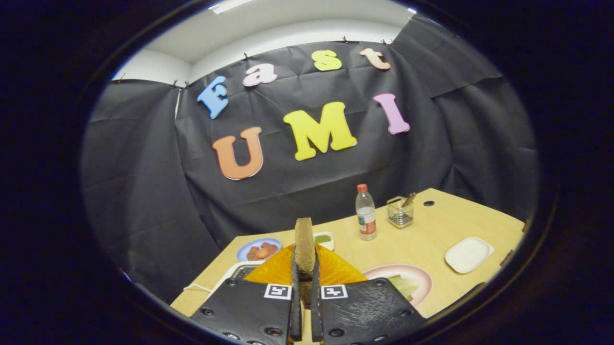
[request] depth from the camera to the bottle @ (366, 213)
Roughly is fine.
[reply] approx. 18 inches
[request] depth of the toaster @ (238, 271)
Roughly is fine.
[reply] approx. 9 inches
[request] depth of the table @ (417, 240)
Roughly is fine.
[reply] approx. 14 inches
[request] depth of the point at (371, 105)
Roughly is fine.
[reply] approx. 32 inches
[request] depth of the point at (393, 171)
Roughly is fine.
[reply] approx. 34 inches
